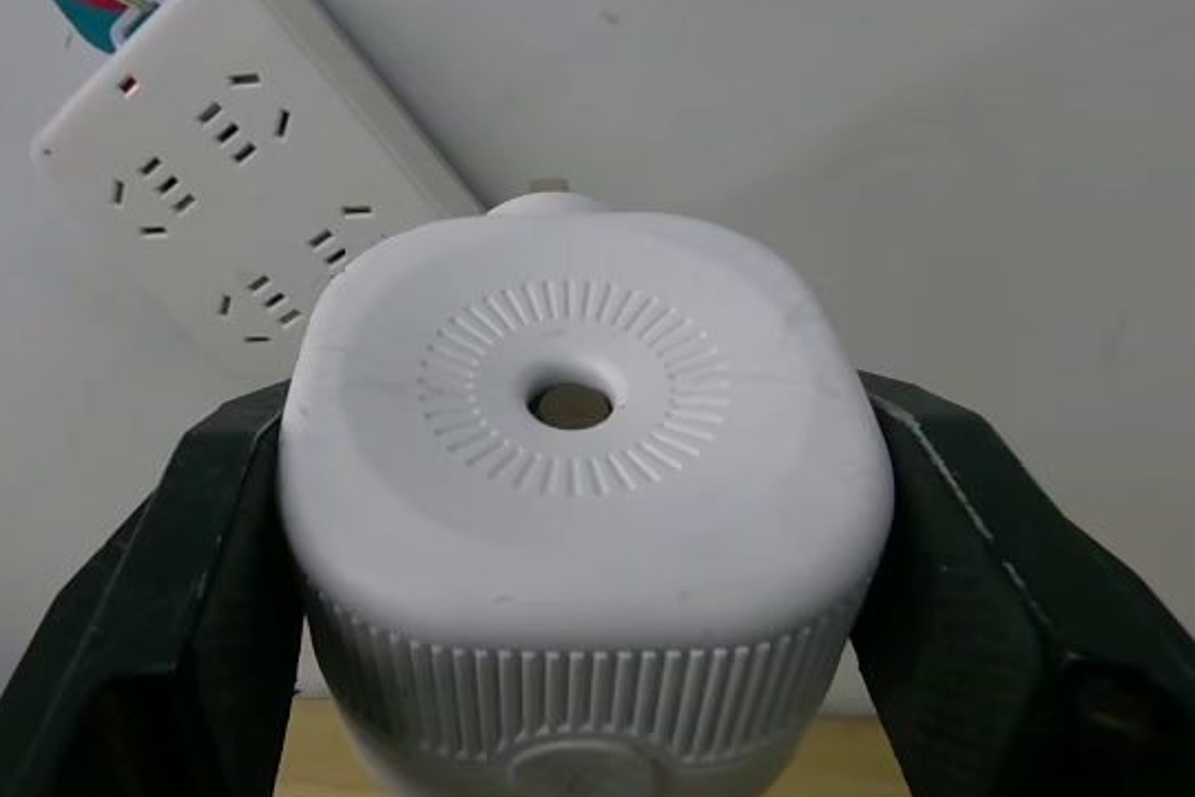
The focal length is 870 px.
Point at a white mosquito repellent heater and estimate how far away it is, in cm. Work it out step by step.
Location: (587, 468)
Edge pixels: (284, 511), (890, 511)
Size in pixels = 890 - 284 = 606 px
Real size ≈ 5.0 cm
Depth = focal length × real size / size in pixels = 870 × 5.0 / 606 = 7.2 cm
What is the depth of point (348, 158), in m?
0.216
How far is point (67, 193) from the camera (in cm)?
23.6
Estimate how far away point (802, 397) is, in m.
0.078
